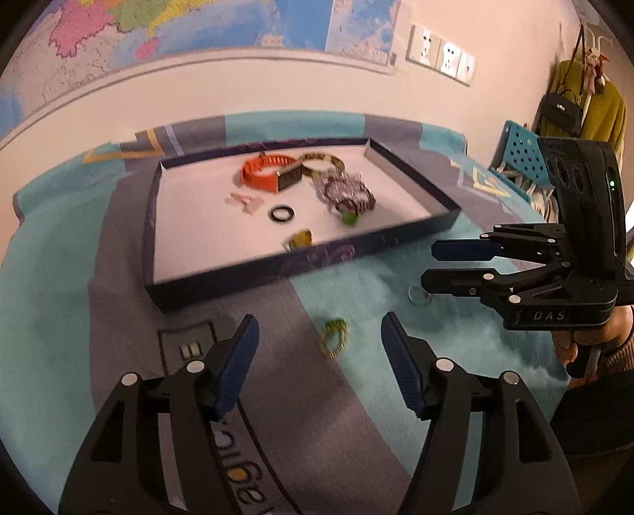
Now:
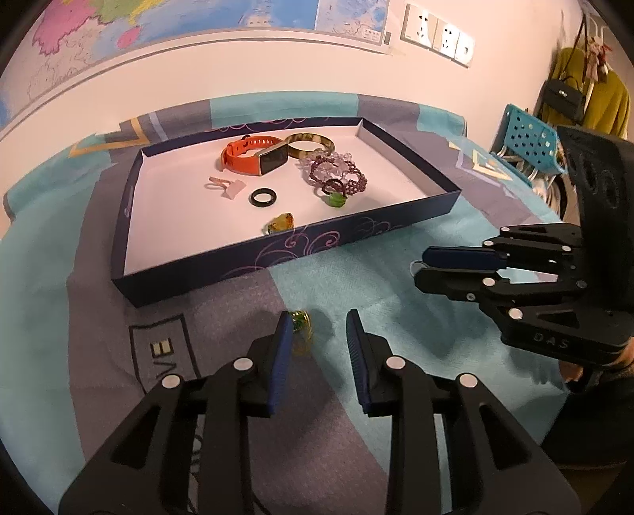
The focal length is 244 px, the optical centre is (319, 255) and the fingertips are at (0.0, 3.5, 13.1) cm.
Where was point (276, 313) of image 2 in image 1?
[299, 319]
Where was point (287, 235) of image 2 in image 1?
[306, 250]
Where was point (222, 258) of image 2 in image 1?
[247, 269]
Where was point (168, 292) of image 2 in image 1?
[195, 298]
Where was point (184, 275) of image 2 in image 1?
[211, 283]
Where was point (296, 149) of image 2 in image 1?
[310, 168]
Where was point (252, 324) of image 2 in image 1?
[277, 329]
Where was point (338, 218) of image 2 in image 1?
[352, 234]
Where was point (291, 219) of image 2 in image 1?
[310, 235]
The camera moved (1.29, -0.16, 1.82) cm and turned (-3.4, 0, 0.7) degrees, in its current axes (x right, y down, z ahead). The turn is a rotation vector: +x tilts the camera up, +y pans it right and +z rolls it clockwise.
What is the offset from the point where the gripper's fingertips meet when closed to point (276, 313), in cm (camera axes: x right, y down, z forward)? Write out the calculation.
In image 1: (299, 319)
Lens distortion: small
With the camera's turn undone = (299, 319) rotated by (3.4, 0, -0.7) degrees = (300, 304)
Parallax in x = 300 - 276 = 24 px
Pixels from centre = 300 - 319 = -19 px
Depth = (focal length * move right - pixels from centre * move ahead) / parallax = (244 * 1.29 - (-19) * 1.82) / 24 = (314.76 - (-34.58)) / 24 = 349.34 / 24 = 14.6 cm
Right of the camera = (x - centre x) * depth / focal length = (276 - 319) * 14.6 / 244 = -2.6 cm
Down from the camera = (y - centre y) * depth / focal length = (313 - 255) * 14.6 / 244 = 3.5 cm
Offset = (right, down, depth) - fingertips = (-2.6, 3.5, 14.6) - (0.0, 3.5, 13.1) = (-2.6, 0.0, 1.5) cm
If I closed now, would that point be between the fingertips? no
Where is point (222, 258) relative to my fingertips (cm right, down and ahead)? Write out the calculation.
In image 1: (247, 269)
Lens distortion: too large to triangulate
Depth by eye ≈ 13.2 cm
Right of the camera ≈ -5.5 cm
Down from the camera ≈ 0.2 cm
Offset = (right, down, depth) - fingertips = (-5.5, 0.2, 13.2) - (0.0, 3.5, 13.1) = (-5.5, -3.3, 0.1) cm
If I closed now, would that point be between the fingertips? no
